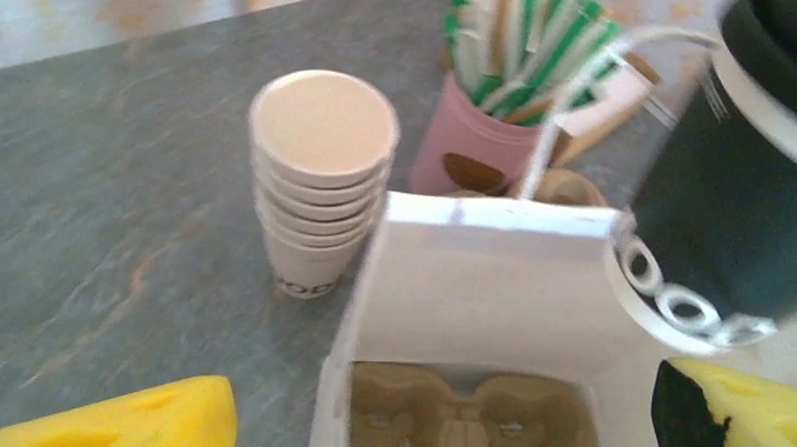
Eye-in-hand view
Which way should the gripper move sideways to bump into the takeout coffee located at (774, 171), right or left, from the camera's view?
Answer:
right
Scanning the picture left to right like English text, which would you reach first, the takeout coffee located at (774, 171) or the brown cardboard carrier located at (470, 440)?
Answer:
the brown cardboard carrier
